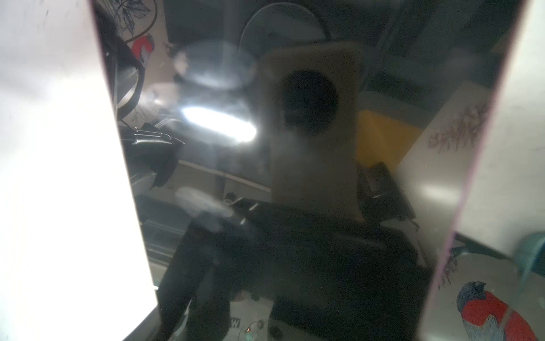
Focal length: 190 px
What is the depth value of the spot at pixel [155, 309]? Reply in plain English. The spot at pixel [155, 309] appears at a camera distance of 65 mm.
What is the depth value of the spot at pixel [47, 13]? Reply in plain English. The spot at pixel [47, 13] appears at a camera distance of 155 mm.
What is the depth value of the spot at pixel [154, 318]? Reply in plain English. The spot at pixel [154, 318] appears at a camera distance of 64 mm.
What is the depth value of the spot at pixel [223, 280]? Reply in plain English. The spot at pixel [223, 280] appears at a camera distance of 75 mm.
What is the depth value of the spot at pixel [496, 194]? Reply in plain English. The spot at pixel [496, 194] appears at a camera distance of 109 mm.
